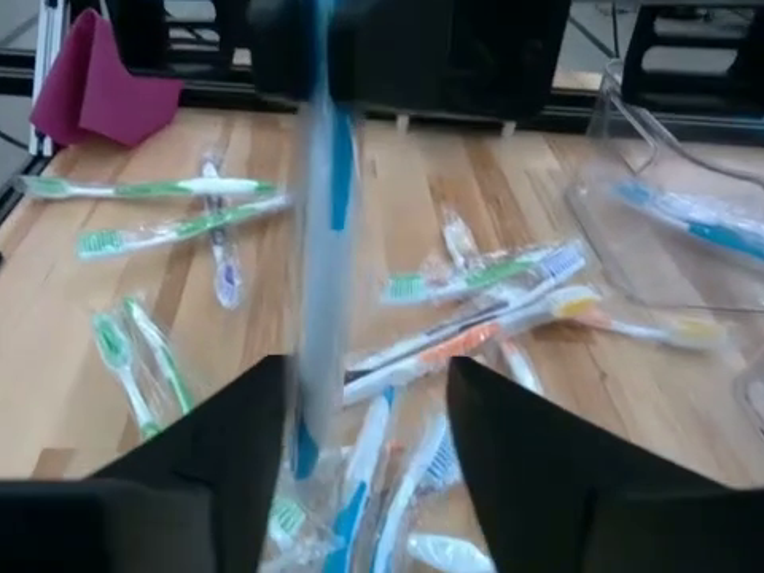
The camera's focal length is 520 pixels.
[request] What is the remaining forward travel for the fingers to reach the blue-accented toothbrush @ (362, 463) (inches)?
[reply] 3.6 inches
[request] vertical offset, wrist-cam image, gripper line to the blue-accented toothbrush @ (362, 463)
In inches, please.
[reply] down: 3.8 inches
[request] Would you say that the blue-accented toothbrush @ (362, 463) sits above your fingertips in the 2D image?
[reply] no
